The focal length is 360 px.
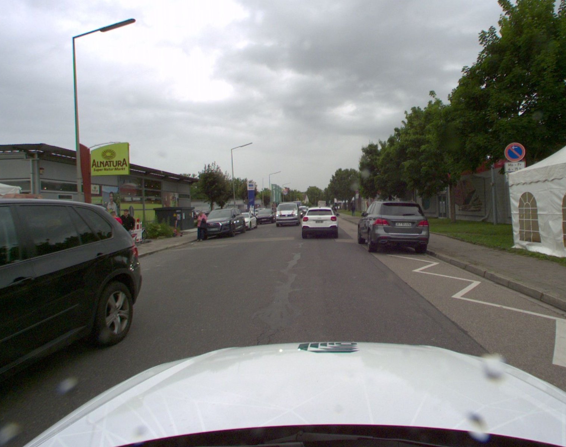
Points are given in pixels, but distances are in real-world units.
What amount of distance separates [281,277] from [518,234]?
759 cm

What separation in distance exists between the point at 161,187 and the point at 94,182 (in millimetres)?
15315

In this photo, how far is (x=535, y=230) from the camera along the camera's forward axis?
30.6ft

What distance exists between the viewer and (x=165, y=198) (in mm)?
35473

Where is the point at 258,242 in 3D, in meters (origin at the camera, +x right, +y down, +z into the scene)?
(-1.03, 0.83, 16.77)

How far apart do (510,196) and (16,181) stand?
2272 cm

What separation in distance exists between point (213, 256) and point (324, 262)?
420 centimetres

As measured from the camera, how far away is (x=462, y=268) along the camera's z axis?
8.79 meters

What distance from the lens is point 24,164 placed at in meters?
19.9

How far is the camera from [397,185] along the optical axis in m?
34.7

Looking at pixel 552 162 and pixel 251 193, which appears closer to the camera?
pixel 552 162

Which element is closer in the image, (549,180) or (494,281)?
(494,281)

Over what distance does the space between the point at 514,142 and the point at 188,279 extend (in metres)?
12.6

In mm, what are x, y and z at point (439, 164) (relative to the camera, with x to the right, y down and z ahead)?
(10015, -3678, 21807)

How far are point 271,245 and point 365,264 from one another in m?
6.18

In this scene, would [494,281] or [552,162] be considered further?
[552,162]

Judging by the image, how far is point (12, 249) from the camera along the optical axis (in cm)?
295

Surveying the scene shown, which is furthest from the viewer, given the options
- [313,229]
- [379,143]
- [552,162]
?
[379,143]

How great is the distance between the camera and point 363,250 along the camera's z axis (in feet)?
40.3

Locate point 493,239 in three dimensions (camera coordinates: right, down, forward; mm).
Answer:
(7705, 606, 12439)

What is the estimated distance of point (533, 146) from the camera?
1234 centimetres

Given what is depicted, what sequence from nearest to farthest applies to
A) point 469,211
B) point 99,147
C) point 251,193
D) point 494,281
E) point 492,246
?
point 494,281 → point 492,246 → point 99,147 → point 469,211 → point 251,193

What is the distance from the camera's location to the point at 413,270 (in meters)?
8.44
